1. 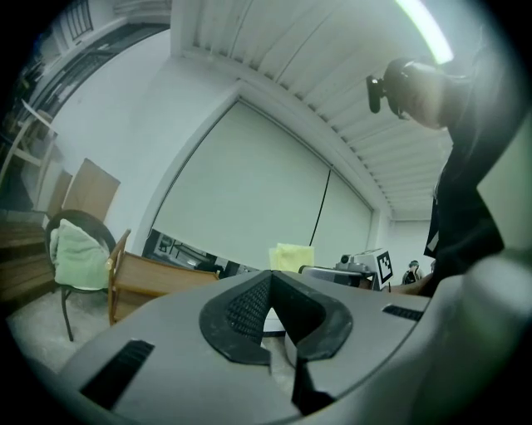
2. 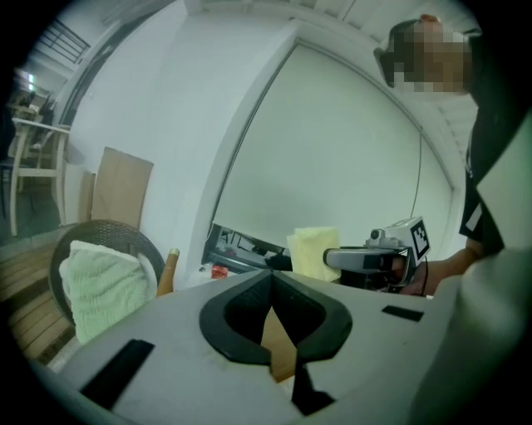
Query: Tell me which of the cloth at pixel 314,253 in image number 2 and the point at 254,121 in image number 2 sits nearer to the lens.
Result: the cloth at pixel 314,253 in image number 2
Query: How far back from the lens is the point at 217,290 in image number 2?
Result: about 0.07 m
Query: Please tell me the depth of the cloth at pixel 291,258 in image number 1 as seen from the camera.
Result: about 0.19 m
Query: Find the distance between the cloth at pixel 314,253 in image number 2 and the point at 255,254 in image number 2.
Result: about 1.25 m
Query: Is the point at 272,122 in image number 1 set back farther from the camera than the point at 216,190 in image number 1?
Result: yes
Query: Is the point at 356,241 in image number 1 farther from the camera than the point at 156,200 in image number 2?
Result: yes
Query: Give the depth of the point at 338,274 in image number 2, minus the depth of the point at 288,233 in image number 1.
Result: -1.26 m
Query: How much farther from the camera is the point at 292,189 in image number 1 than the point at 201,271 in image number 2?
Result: 0.75 m
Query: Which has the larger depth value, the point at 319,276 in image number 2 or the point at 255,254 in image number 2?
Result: the point at 255,254 in image number 2
